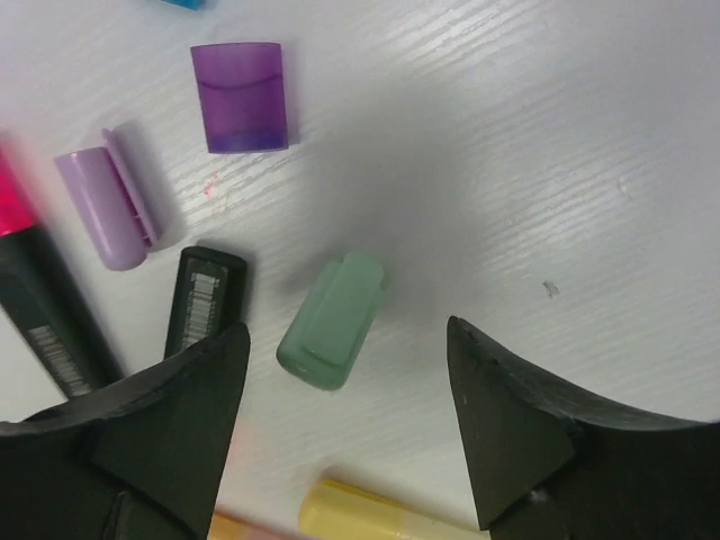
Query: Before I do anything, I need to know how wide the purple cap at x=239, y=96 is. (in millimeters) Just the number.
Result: 26
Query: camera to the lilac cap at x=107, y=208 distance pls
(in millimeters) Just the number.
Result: 141
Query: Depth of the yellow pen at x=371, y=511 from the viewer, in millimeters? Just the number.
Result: 184
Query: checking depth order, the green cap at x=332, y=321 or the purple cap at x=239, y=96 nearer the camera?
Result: purple cap
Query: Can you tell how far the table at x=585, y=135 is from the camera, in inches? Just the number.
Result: 5.5
